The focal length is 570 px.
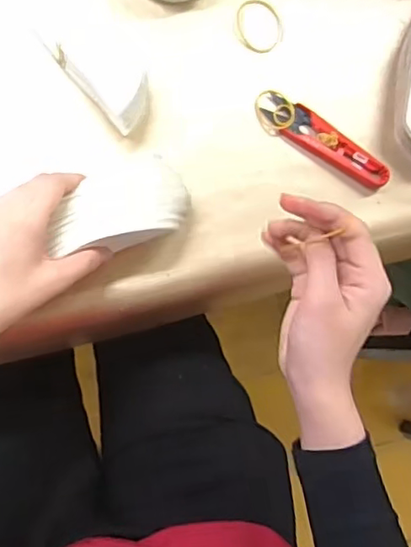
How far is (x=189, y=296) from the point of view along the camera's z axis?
467 millimetres

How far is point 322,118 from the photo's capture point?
1.591 ft

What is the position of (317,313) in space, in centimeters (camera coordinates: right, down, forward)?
(7.2, 2.7, 39.4)

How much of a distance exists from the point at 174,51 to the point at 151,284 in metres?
0.195

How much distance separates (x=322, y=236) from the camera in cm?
41.2

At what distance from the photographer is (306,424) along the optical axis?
0.425 m

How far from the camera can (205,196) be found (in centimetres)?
46.8

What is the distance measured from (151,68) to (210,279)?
0.182m

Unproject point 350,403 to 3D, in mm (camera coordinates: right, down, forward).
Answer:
(97, 90, 412)

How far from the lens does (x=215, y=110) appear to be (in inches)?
18.54

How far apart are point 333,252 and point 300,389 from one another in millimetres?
99

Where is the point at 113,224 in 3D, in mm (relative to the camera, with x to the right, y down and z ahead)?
(-69, -36, 407)

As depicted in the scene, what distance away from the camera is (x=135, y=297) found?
452mm

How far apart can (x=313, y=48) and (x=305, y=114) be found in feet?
0.221

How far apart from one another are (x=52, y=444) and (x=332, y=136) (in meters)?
0.372

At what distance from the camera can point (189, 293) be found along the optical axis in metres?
0.465

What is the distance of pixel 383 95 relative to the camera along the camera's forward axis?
20.04 inches
